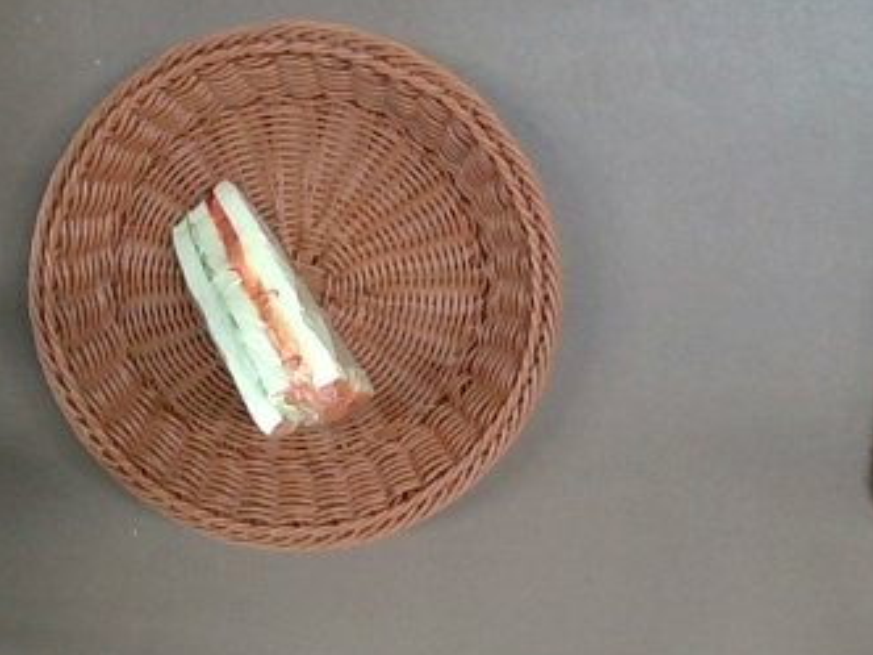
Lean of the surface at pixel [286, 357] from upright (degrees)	46
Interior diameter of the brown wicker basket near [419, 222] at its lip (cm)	27.8
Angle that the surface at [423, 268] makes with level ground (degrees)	1
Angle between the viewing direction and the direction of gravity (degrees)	11
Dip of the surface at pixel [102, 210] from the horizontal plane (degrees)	52
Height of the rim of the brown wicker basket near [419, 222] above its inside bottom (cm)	4.0
